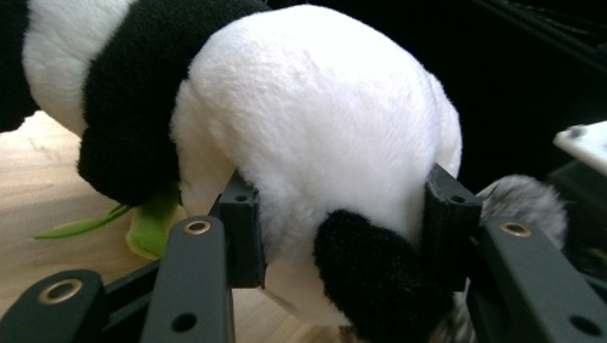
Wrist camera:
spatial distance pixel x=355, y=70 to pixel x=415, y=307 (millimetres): 58
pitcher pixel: Not in this picture
